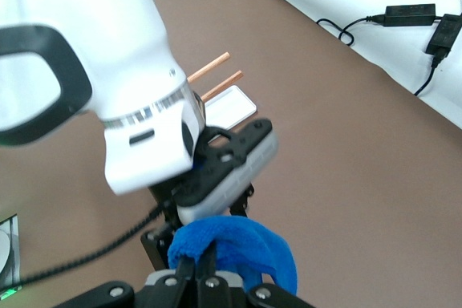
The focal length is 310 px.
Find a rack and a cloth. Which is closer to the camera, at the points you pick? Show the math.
Rack: pixel (233, 104), depth: about 75.0 cm
Cloth: pixel (263, 253), depth: about 15.5 cm
Compare the depths: 15.5 < 75.0
Closer to the camera: cloth
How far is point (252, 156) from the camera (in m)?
0.22
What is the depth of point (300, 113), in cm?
69.6
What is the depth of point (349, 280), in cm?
49.9
